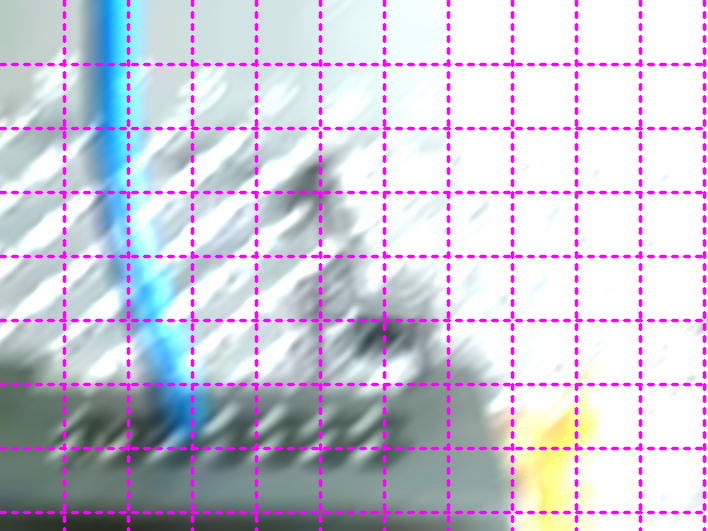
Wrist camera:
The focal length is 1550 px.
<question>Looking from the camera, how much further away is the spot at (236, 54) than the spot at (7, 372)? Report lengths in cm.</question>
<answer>From the camera, the spot at (236, 54) is more distant than the spot at (7, 372) by 30.4 centimetres.</answer>
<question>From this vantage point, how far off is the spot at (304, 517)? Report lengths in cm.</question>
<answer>From the lens, the spot at (304, 517) is about 11.1 centimetres away.</answer>
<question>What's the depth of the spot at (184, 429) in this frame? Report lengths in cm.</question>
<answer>The distance from the camera to the spot at (184, 429) comes out to 11.8 centimetres.</answer>
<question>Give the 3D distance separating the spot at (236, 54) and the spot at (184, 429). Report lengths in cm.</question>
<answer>Going straight from the spot at (236, 54) to the spot at (184, 429) covers 32.0 centimetres.</answer>
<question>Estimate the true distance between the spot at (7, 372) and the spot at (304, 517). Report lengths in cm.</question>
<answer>Measured point to point, the spot at (7, 372) and the spot at (304, 517) are 3.1 centimetres apart.</answer>
